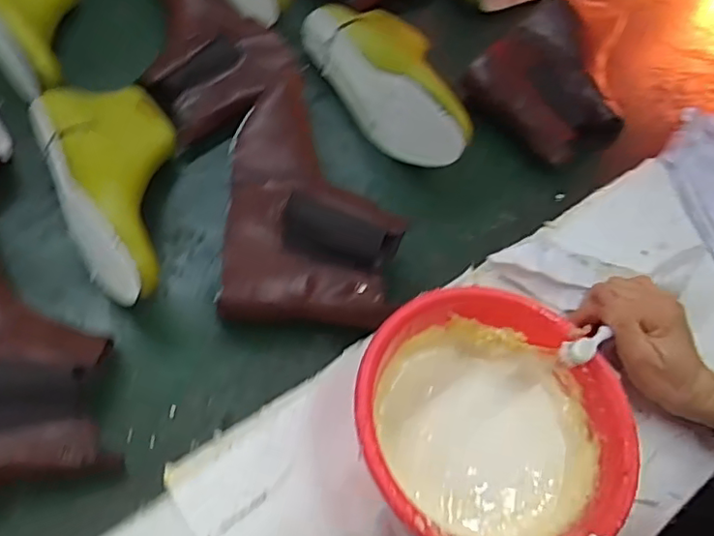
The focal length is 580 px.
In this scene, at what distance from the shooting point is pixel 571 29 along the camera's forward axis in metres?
0.733

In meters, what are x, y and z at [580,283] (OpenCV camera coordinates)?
(0.203, 0.014, 0.552)

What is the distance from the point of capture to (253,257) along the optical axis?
49.5 cm

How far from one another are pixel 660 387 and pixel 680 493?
0.084m

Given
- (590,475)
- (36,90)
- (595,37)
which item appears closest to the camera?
(590,475)

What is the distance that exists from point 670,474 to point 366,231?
0.313 meters

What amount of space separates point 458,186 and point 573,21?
0.285 metres

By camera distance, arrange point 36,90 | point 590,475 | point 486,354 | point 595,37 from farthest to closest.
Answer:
point 595,37
point 36,90
point 486,354
point 590,475

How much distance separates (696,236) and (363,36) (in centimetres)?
40.6

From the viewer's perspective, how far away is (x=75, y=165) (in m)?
0.504

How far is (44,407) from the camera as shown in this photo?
434mm

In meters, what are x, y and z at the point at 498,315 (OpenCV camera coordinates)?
(0.109, 0.037, 0.463)

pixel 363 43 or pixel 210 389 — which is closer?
pixel 210 389

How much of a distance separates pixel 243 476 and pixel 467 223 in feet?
1.134

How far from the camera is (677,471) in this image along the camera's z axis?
1.601 feet

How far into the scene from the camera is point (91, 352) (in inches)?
18.11

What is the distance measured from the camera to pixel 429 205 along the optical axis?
2.072ft

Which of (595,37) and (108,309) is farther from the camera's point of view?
(595,37)

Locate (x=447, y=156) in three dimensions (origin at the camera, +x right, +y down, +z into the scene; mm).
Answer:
(92, -116, 606)

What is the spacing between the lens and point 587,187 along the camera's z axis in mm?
654

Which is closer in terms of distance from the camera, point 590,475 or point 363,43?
point 590,475

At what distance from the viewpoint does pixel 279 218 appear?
51.3cm

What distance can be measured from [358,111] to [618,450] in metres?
0.425
